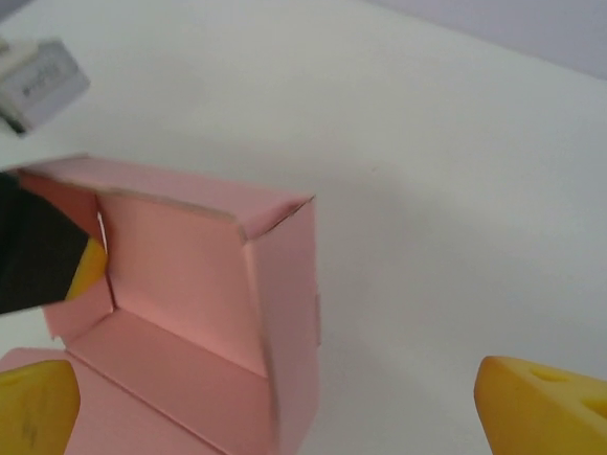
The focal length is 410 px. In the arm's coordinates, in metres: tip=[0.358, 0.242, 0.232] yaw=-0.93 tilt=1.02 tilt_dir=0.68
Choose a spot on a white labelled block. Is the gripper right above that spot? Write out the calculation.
White labelled block: pixel (26, 73)
Where the gripper would land: (304, 445)
Gap right in the picture: about -0.101 m
Gap up in the picture: about 0.120 m
Picture right, in the arm's axes = (cos(yaw), sin(yaw)) = (cos(-0.93), sin(-0.93)) = (0.598, -0.802)
Picture up, in the arm's axes = (-sin(yaw), cos(yaw)) = (0.802, 0.598)
Move = gap right * picture right + gap up * picture up = -0.101 * (0.598, -0.802) + 0.120 * (0.802, 0.598) = (0.036, 0.153) m
Goal = tip + move = (0.358, 0.242) + (0.036, 0.153) = (0.394, 0.395) m
Length of the move = sqrt(0.036^2 + 0.153^2) = 0.157 m
Lined up (within 0.02 m)? 0.157 >= 0.02, so no
